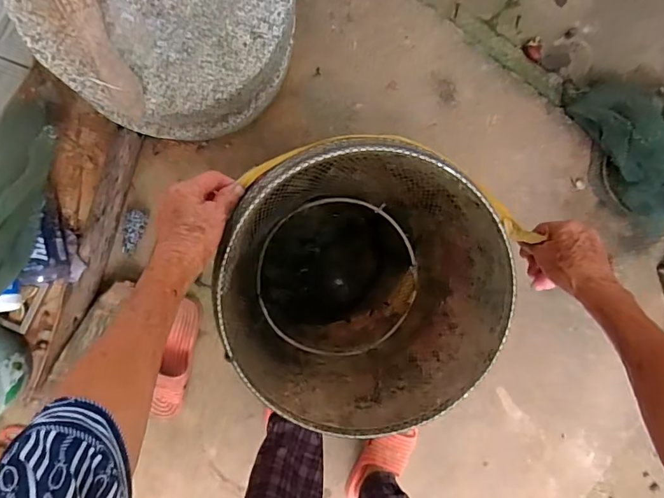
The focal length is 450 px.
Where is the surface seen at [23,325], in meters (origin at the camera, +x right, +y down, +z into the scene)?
(-0.517, 0.127, 0.754)

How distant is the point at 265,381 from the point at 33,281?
46.6 cm

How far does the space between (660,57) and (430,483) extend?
93.0 centimetres

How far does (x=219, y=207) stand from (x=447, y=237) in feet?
1.095

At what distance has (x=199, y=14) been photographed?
1.713ft

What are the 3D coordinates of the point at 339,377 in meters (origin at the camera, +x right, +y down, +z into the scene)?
(0.010, 0.168, 0.589)

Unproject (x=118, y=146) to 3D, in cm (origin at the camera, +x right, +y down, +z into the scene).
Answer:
(-33.1, -15.9, 69.9)

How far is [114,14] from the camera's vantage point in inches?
20.15

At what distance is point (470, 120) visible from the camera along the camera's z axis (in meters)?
0.783

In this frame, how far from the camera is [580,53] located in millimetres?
827

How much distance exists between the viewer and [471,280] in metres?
0.553

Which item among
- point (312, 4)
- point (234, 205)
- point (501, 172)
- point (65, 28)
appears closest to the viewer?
point (234, 205)

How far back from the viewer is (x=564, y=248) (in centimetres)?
43.9

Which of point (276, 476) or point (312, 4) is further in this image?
point (312, 4)

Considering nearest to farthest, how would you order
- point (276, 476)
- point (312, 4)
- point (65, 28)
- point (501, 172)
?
1. point (65, 28)
2. point (276, 476)
3. point (312, 4)
4. point (501, 172)

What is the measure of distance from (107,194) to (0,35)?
0.806 ft

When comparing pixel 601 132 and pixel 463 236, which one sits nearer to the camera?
pixel 463 236

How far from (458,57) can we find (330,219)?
1.187ft

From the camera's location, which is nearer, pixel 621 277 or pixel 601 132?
pixel 601 132

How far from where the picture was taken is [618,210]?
801mm

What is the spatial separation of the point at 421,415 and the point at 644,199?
0.581 m

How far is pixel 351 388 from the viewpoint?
0.563m

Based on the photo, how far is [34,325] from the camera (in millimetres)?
768
